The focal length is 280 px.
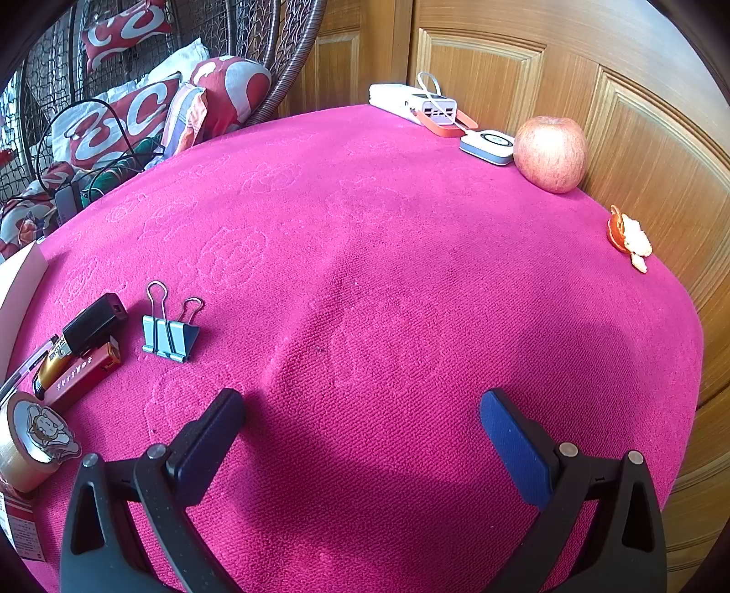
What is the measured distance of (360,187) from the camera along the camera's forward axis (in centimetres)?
21.3

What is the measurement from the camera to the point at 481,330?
133 mm

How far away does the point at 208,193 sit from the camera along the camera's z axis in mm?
218

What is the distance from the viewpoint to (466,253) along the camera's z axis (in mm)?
165

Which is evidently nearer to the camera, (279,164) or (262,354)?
(262,354)

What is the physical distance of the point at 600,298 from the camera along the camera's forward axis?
0.472 feet

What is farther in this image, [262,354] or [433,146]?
[433,146]

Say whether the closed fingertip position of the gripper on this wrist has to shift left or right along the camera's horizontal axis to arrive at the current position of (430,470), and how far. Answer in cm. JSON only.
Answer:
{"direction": "right", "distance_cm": 2.6}

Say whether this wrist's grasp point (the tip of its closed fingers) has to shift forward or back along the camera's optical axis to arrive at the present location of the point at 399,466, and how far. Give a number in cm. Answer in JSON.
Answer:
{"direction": "back", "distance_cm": 3.2}

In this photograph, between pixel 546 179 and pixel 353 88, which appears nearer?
pixel 546 179

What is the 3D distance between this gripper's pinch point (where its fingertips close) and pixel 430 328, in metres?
0.042

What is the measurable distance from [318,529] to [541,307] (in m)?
0.159

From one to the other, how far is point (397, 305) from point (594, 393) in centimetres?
12.2

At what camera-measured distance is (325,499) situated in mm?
89

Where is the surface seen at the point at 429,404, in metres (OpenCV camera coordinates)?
(0.028, 0.041, 0.112)

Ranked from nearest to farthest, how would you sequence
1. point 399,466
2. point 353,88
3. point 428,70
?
1. point 399,466
2. point 428,70
3. point 353,88

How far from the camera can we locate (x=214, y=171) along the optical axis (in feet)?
0.810

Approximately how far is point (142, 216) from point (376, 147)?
25.5cm

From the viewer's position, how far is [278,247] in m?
0.169

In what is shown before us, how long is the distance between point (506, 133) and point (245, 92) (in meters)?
0.381

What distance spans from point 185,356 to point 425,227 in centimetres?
16.4

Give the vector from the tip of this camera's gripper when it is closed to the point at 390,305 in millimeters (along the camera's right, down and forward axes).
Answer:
(13, -38, 13)

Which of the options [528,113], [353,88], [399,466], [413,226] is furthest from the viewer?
[353,88]

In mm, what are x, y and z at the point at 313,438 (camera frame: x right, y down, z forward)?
(-19, 52, 103)

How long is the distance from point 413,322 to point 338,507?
0.298 feet

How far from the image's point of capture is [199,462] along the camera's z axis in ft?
0.209

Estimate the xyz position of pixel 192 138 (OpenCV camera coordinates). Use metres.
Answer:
(-0.246, -0.247, 0.299)
